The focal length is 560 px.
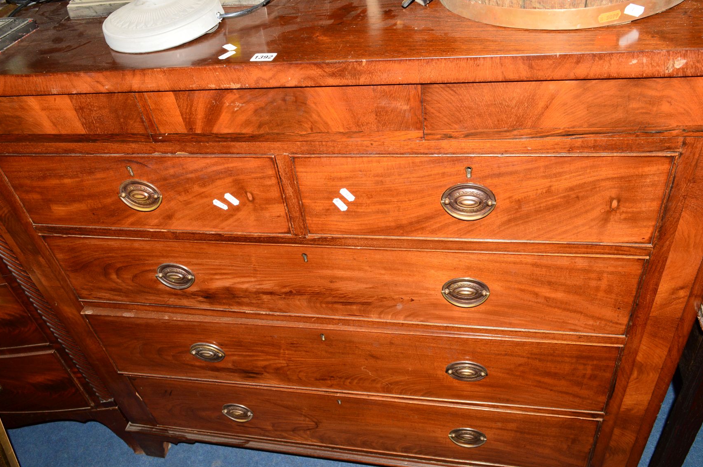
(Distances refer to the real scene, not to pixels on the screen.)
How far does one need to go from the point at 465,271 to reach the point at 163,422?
2.98 ft

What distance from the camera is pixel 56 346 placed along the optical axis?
127 centimetres

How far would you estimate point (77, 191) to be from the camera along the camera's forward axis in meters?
0.99

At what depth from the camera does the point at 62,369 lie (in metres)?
1.31

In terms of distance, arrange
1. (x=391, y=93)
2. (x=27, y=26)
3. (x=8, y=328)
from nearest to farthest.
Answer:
(x=391, y=93)
(x=27, y=26)
(x=8, y=328)

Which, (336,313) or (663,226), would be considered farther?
(336,313)

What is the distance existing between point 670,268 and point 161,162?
2.71 ft

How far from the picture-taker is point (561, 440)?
115 centimetres

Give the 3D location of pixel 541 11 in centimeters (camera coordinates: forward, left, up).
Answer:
(74, -25, 29)

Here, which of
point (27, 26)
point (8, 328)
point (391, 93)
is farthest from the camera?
point (8, 328)

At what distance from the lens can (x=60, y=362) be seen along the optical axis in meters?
1.30

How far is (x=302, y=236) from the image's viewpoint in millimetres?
963

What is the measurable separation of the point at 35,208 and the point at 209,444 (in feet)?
2.74

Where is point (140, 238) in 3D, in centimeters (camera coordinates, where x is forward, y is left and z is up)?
(103, 39, -1)

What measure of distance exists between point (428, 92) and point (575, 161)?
0.75ft

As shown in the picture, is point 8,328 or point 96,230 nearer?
point 96,230

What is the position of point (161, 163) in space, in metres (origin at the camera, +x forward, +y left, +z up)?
(0.92, 0.31, 0.12)

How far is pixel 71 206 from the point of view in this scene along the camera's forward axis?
1.02m

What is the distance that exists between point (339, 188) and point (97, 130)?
404 millimetres

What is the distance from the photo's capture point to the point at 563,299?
0.94 m

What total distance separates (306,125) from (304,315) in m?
0.41

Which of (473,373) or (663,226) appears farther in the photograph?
(473,373)

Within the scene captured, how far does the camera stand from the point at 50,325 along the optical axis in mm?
1227
